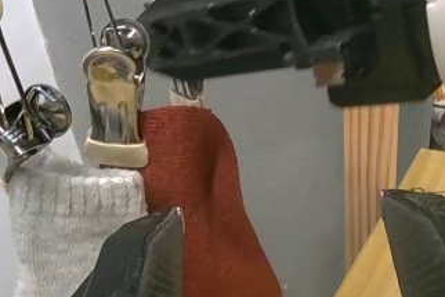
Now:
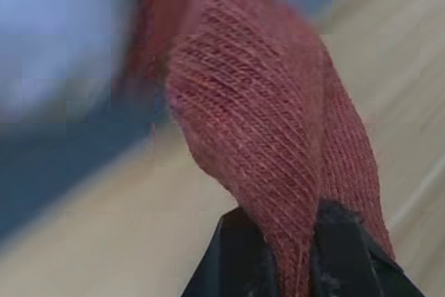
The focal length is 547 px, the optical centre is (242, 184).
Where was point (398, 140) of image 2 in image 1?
out of view
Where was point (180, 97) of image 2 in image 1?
moved
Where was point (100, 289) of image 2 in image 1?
out of view
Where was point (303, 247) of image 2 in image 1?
moved
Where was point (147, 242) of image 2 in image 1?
out of view
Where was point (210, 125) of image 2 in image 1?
moved
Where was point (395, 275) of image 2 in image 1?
on the gripper
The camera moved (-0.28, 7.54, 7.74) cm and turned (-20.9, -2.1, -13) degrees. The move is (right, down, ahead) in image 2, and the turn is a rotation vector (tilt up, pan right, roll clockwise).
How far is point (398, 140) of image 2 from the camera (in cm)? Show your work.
Same point in image 1: out of view, so can't triangulate
Depth by eye ≈ 21.4 cm
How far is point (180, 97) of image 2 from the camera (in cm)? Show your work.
Same point in image 1: it moved, so can't triangulate
Depth by eye ≈ 8.3 cm
